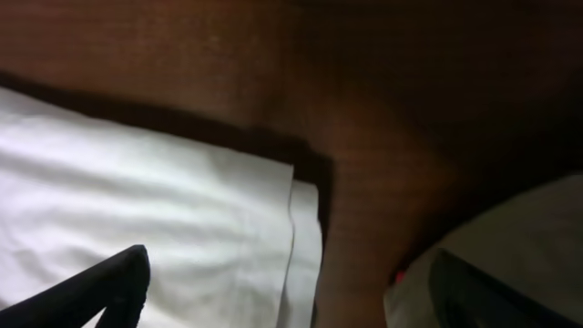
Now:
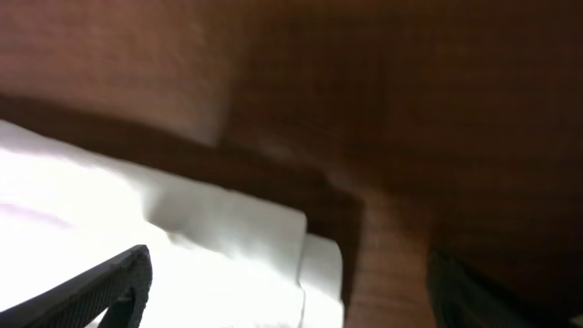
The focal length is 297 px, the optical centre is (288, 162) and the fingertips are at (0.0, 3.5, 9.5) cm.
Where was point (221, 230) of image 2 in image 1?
[234, 179]
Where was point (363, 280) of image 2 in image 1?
[335, 218]
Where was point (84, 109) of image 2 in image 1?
[127, 99]
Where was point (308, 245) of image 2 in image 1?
[296, 188]
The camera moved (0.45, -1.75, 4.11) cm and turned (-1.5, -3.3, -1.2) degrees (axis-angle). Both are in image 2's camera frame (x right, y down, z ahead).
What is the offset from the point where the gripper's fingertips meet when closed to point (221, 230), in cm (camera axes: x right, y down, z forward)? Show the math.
Match in image 1: (234, 179)
Lens distortion: small
With the camera's turn undone = (234, 179) rotated by (1.5, 3.3, 1.2) degrees = (251, 170)
Shift in y = 170 - 230 = -60 px
Pixels from centre = 170 - 162 = 8 px
Depth = (focal length * move down - pixels from centre * move ahead) / shift = (297 * (-1.75) - 8 * 4.11) / (-60) = (-519.75 - 32.88) / (-60) = -552.63 / (-60) = 9.2 cm
Right of the camera = (x - centre x) * depth / focal length = (221 - 288) * 9.2 / 297 = -2.1 cm
Down from the camera = (y - centre y) * depth / focal length = (230 - 162) * 9.2 / 297 = 2.1 cm
Offset = (right, down, depth) - fingertips = (-2.1, 2.1, 9.2) - (0.0, 3.5, 9.5) = (-2.1, -1.4, -0.3) cm
Between the fingers? maybe
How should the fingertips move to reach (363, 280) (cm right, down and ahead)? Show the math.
Match in image 1: (335, 218)
Lens distortion: small
With the camera's turn undone = (335, 218) rotated by (1.5, 3.3, 1.2) degrees = (351, 212)
Shift in y = 212 - 280 = -68 px
Pixels from centre = 212 - 162 = 50 px
Depth = (focal length * move down - pixels from centre * move ahead) / shift = (297 * (-1.75) - 50 * 4.11) / (-68) = (-519.75 - 205.5) / (-68) = -725.25 / (-68) = 10.7 cm
Right of the camera = (x - centre x) * depth / focal length = (363 - 288) * 10.7 / 297 = 2.7 cm
Down from the camera = (y - centre y) * depth / focal length = (280 - 162) * 10.7 / 297 = 4.3 cm
Offset = (right, down, depth) - fingertips = (2.7, 4.3, 10.7) - (0.0, 3.5, 9.5) = (2.7, 0.8, 1.2) cm
Between the fingers? maybe
